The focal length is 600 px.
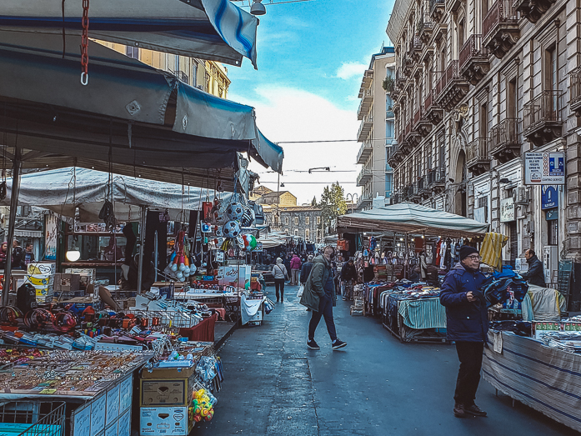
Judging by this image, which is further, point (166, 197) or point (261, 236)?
point (261, 236)

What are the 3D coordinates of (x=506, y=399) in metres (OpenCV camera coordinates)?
(2.51, 2.11, 6.79)

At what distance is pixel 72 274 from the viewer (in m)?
11.7

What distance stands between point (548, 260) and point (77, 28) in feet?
52.3

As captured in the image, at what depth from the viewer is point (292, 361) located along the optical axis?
9213 millimetres

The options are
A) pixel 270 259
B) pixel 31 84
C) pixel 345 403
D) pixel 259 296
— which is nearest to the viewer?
pixel 31 84

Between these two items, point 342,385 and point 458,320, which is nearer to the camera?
point 458,320

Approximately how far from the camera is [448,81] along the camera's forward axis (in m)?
27.4

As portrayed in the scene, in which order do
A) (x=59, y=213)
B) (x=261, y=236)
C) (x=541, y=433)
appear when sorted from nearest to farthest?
(x=541, y=433), (x=59, y=213), (x=261, y=236)

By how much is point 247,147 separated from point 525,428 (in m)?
3.81

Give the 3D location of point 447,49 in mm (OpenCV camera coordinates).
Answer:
(7854, -8416, 29720)

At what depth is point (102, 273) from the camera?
14.7 metres

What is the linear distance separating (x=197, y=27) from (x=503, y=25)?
18.7m

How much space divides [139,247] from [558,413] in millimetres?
7590

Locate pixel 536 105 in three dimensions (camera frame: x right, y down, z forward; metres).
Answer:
(7.48, -3.42, 17.92)

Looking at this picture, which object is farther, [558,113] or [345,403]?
[558,113]

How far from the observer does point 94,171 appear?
941cm

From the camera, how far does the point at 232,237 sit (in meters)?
10.0

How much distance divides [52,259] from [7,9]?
1745 cm

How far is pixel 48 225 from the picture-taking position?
20815 mm

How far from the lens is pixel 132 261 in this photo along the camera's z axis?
1121 centimetres

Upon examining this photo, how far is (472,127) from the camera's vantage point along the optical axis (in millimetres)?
25592

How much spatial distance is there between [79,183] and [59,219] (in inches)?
269
